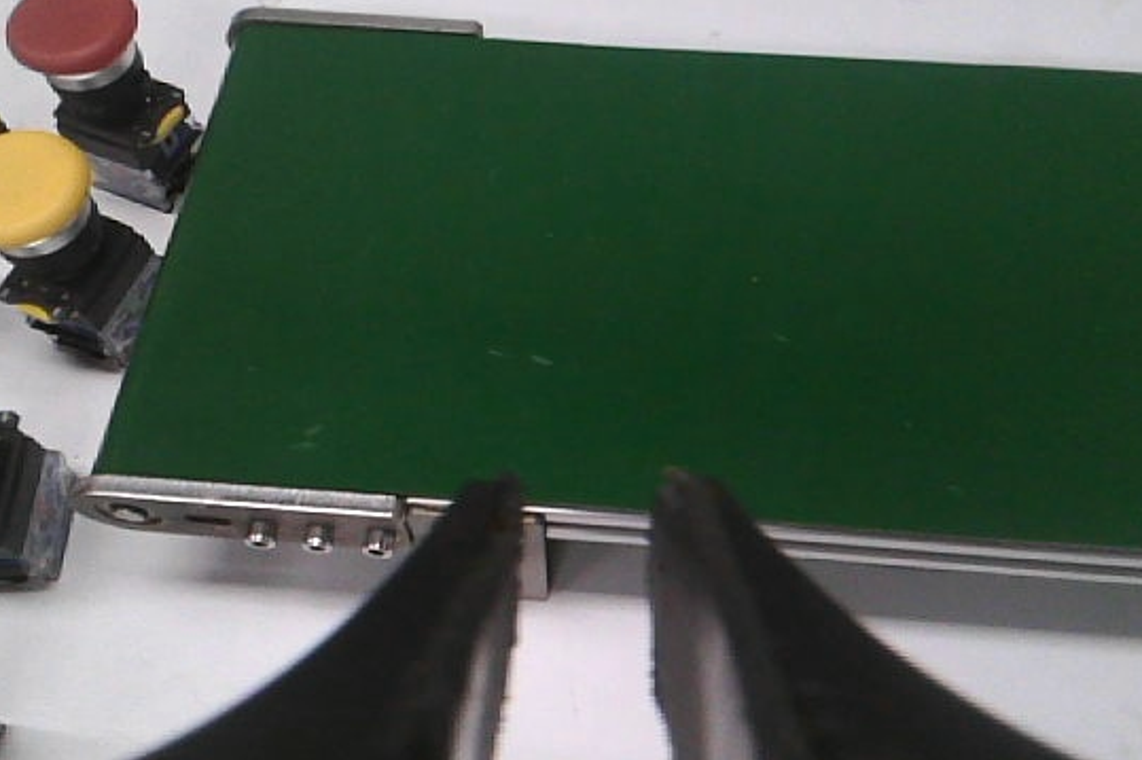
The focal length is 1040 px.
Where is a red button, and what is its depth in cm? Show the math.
Pixel: (70, 28)
Edges: (7, 26), (136, 26)
Size in pixels = 136 - 7 = 129 px
Actual size ~ 3.7 cm
Distance from the camera = focal length * actual size / size in pixels = 1040 * 3.7 / 129 = 29.8 cm
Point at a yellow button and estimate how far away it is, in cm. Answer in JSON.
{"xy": [20, 187], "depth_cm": 28.7}
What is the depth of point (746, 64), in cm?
32.1
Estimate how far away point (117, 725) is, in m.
0.291
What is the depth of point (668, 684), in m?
0.131
